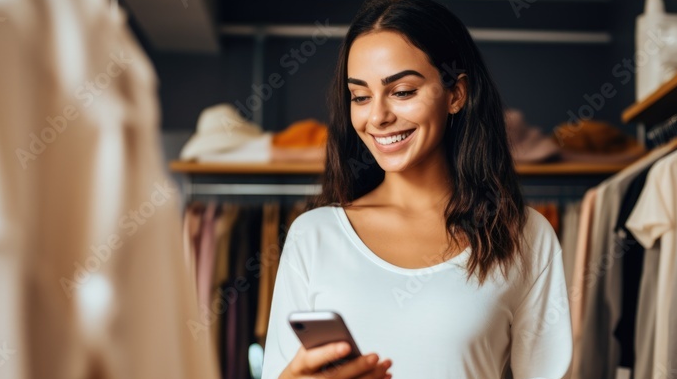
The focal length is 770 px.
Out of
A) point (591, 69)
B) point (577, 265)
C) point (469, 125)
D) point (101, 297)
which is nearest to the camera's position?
point (101, 297)

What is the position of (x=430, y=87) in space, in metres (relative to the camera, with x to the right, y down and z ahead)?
(0.14, -0.16, 1.20)

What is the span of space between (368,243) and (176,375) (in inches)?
28.3

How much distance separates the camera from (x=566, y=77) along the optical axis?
4054mm

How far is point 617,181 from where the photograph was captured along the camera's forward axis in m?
2.40

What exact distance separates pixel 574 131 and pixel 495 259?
239cm

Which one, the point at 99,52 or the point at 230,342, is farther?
the point at 230,342

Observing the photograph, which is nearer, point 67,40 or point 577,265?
point 67,40

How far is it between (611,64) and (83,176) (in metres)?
3.81

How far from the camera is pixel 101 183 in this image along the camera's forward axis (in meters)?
0.50

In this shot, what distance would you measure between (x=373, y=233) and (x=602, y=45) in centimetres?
323

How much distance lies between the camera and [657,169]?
2.08 metres

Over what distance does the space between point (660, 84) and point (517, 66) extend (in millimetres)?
1599

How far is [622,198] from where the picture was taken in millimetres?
2368

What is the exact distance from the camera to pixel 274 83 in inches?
161

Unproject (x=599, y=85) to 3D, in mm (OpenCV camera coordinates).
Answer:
(1359, -540, 4024)

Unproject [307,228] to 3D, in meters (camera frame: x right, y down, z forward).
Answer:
(-0.05, 0.06, 1.23)

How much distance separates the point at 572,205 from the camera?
3213mm

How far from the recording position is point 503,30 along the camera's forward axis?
4.06 meters

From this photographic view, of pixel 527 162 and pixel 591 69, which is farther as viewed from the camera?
pixel 591 69

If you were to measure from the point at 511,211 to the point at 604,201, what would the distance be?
1.35 metres

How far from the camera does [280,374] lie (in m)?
1.06

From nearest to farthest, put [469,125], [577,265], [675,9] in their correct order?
[469,125] → [577,265] → [675,9]
